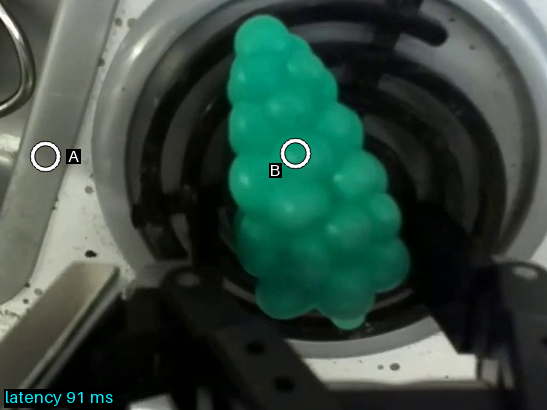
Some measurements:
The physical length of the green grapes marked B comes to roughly 75 mm.
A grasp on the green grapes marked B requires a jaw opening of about 35 mm.
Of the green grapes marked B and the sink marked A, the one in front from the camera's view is the green grapes.
